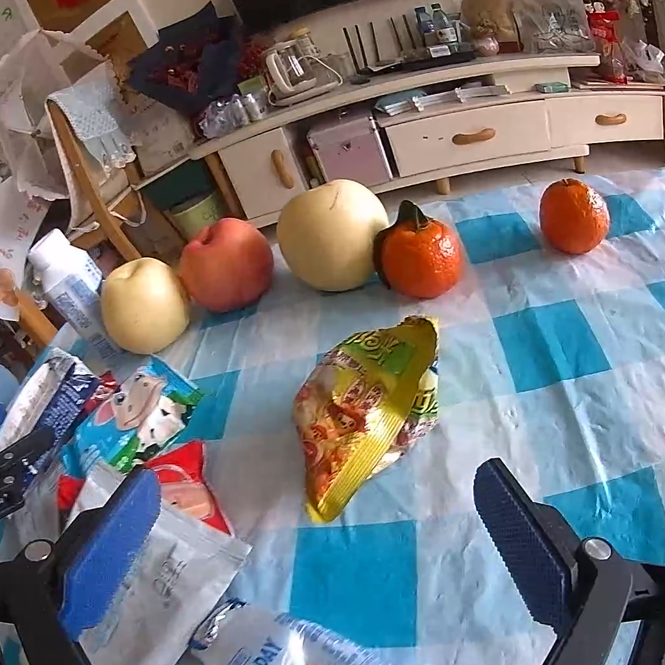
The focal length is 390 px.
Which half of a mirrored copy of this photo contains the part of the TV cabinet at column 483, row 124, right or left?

Left.

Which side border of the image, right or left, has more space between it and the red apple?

Right.

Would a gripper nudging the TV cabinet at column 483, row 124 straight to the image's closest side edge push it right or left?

Right.

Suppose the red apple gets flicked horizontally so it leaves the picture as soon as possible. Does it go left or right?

Left.

